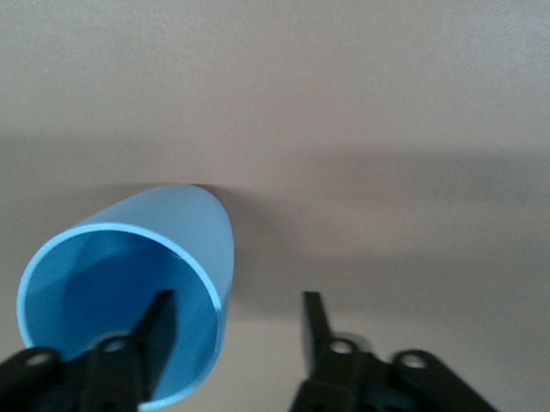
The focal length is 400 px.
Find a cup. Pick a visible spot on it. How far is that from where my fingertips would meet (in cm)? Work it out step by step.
Where the fingertips would meet: pixel (241, 312), depth ~ 16.4 cm
Cup: pixel (89, 284), depth ~ 19.0 cm
Ahead = object depth - fingertip depth = 19.0 - 16.4 = 2.6 cm
Right of the fingertips ~ -7.6 cm
Down from the fingertips ~ -0.4 cm
Total distance = sqrt(ahead**2 + right**2 + down**2) = sqrt(2.6**2 + (-7.6)**2 + (-0.4)**2) = 8.0 cm
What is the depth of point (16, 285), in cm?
26.4
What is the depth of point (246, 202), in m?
0.243
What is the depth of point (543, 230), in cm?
23.7
